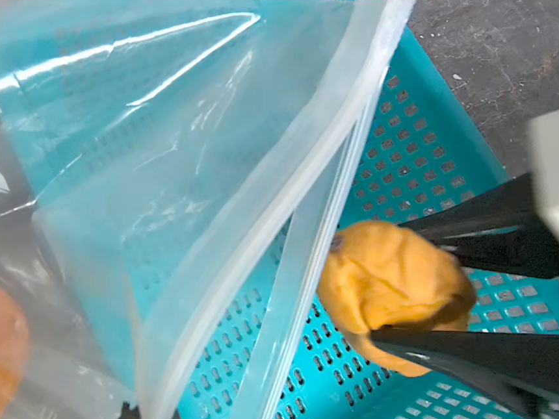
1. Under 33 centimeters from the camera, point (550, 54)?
No.
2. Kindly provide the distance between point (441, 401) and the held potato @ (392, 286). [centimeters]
It comes to 16.1 centimeters.
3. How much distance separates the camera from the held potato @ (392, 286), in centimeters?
Roughly 21.1 centimeters.
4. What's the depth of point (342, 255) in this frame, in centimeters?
21.5 centimeters or so.
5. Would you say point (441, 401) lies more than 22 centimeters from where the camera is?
Yes.
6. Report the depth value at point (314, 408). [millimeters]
The camera is 334 millimeters from point (314, 408).
